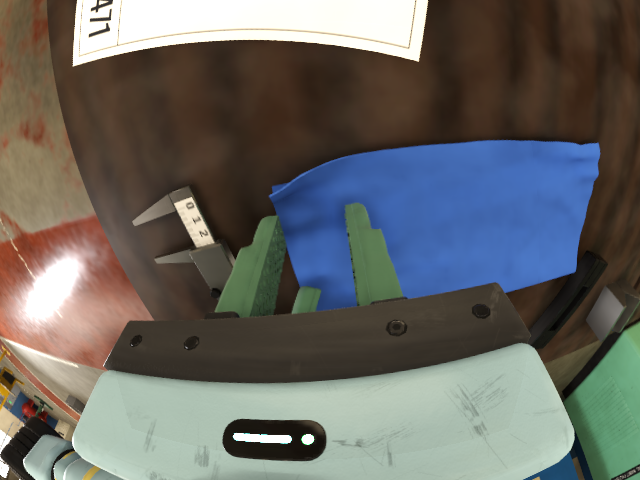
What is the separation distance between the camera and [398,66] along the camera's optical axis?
0.12m

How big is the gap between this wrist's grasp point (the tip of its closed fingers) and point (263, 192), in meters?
0.04

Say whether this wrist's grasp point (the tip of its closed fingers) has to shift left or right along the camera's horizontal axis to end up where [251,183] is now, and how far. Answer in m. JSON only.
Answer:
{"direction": "left", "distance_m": 0.036}

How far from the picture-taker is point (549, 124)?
12.4cm

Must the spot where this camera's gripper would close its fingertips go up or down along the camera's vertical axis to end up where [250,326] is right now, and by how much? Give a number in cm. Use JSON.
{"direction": "down", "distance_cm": 2.9}

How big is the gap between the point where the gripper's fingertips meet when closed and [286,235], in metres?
0.02

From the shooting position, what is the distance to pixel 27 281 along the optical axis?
4.612ft

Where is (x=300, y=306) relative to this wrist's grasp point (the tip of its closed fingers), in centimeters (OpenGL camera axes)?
(-0.9, -4.9, -1.4)

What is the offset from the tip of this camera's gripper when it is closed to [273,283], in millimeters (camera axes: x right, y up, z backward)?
(-17, -27, 33)

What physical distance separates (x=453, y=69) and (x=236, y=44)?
0.366 feet

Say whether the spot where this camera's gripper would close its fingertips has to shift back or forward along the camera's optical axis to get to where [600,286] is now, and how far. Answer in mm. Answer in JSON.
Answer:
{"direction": "forward", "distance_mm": 48}

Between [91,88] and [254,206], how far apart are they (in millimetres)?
136

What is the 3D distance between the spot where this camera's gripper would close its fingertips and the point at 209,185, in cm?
6.6

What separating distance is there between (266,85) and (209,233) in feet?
0.31

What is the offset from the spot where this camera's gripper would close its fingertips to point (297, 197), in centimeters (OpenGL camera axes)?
(-0.9, 1.6, 0.0)

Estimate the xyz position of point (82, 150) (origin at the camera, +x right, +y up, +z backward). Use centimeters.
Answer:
(-16.3, 6.1, -13.5)

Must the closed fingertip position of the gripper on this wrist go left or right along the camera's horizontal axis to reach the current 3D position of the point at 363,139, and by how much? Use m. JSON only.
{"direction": "right", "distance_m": 0.026}

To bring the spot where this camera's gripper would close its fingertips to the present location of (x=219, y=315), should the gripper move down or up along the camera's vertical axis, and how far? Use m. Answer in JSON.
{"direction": "down", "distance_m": 0.032}

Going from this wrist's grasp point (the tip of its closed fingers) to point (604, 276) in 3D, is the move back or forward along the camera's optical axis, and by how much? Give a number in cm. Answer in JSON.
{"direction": "forward", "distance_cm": 4.0}

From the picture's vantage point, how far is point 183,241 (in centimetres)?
17.3
